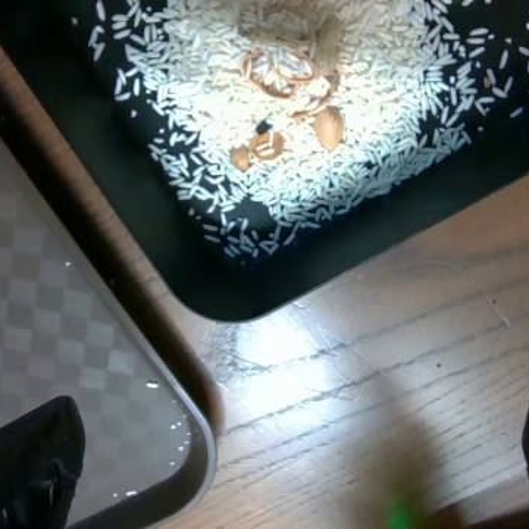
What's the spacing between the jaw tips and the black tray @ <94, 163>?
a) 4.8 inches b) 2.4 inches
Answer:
a
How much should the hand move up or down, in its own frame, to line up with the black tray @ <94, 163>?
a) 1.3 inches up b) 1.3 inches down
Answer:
a
